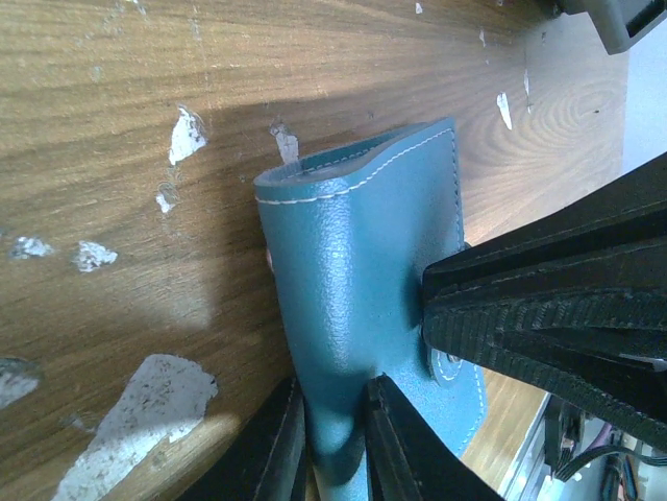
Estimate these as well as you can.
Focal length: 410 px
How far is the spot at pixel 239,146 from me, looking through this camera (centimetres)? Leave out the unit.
8.0

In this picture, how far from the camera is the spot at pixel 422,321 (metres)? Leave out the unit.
0.107

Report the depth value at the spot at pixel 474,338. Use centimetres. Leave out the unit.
9.6

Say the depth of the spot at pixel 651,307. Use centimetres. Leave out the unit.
7.3

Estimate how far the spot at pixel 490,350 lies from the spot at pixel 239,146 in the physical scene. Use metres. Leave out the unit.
0.073

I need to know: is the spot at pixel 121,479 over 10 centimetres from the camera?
no

